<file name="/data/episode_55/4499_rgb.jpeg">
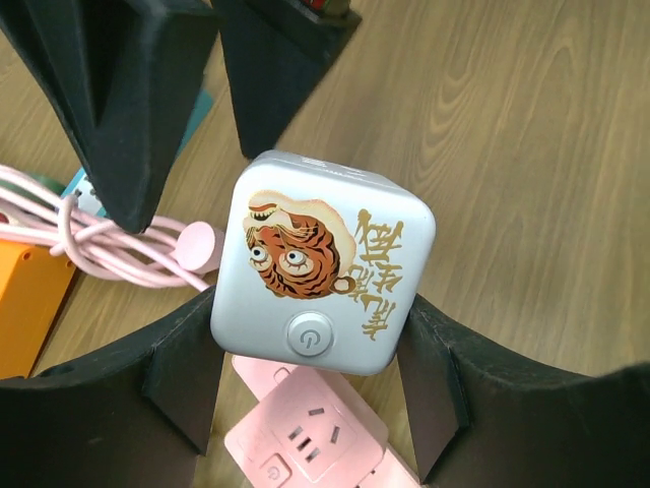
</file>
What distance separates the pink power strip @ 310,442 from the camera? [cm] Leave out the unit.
19.0
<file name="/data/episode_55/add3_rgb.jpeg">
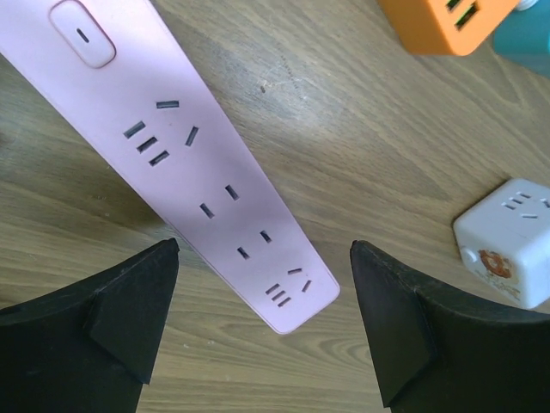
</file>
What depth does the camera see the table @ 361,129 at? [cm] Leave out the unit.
18.1
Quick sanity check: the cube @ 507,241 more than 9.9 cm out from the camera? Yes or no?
yes
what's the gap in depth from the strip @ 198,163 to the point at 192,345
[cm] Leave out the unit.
7.9
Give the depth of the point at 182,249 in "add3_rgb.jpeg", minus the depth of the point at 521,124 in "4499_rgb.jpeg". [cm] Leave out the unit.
-13.1
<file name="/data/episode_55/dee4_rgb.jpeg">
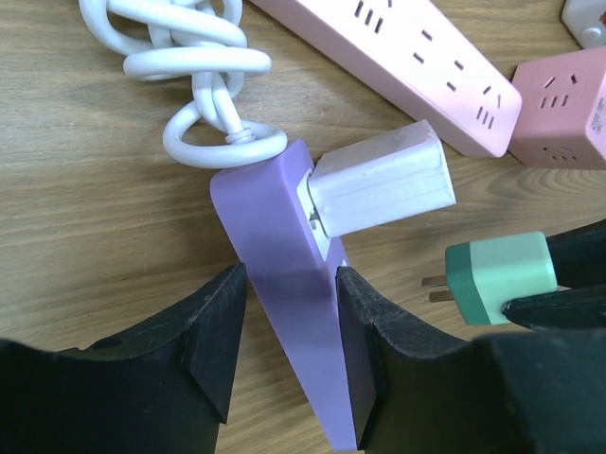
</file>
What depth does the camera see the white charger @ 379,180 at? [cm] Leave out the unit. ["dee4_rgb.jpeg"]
14.9
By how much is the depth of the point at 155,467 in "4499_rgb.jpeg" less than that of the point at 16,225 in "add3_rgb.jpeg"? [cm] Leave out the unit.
6.2
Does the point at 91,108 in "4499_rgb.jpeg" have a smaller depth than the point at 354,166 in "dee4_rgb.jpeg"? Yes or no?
yes
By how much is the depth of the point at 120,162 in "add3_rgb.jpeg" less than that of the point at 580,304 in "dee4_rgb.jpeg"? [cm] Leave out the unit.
3.8
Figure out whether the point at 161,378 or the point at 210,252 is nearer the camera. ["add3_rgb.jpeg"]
point at 210,252
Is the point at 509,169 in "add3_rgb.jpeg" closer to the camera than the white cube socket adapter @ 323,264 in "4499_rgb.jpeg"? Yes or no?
no
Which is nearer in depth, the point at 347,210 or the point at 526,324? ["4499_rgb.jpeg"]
point at 347,210
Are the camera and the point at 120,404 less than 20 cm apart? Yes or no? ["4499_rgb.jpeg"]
yes
